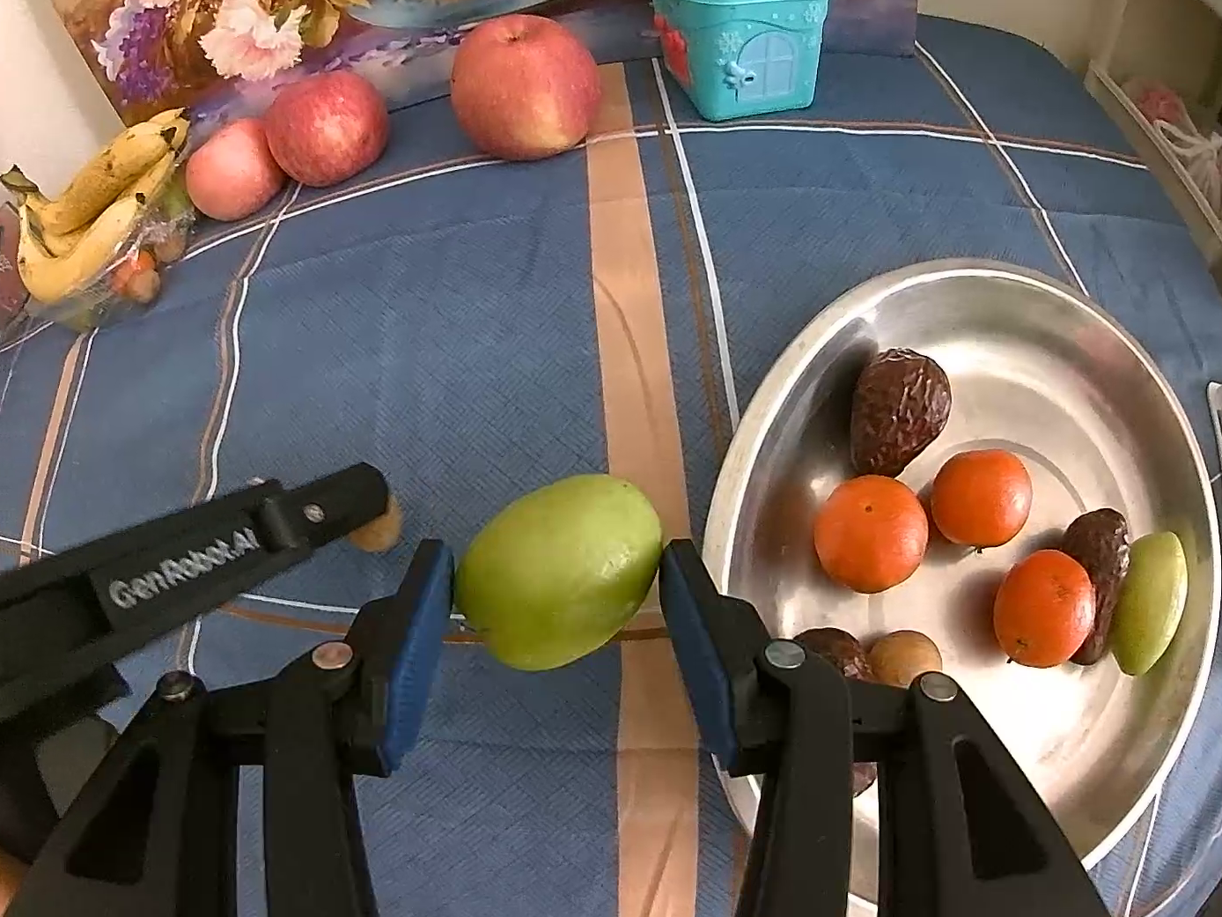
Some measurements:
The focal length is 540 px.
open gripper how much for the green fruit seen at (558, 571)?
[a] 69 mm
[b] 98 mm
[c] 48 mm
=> c
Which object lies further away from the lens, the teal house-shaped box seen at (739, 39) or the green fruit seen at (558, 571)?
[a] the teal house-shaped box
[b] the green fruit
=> a
